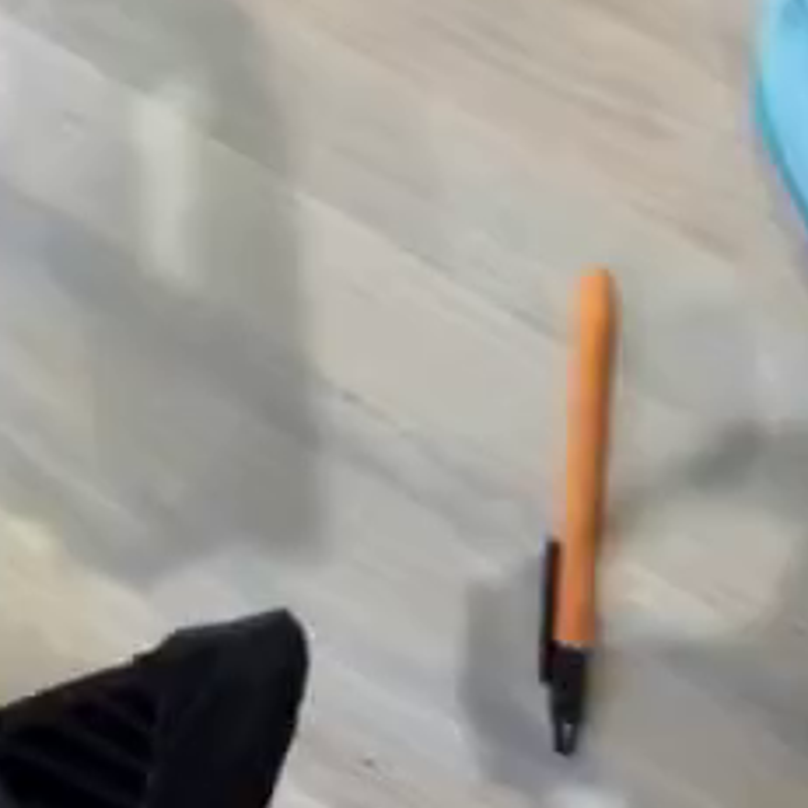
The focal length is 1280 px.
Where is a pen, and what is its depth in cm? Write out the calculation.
Location: (571, 557)
Opposite edges: (561, 753), (592, 272)
Size in the image = √((592 − 561)² + (753 − 272)²) = 482 px
Actual size ≈ 14.5 cm
Distance from the camera = focal length × actual size ÷ size in the image = 1280 × 14.5 ÷ 482 = 38.5 cm
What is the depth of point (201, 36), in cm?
39.8
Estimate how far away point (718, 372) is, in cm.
38.0
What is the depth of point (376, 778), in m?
0.40
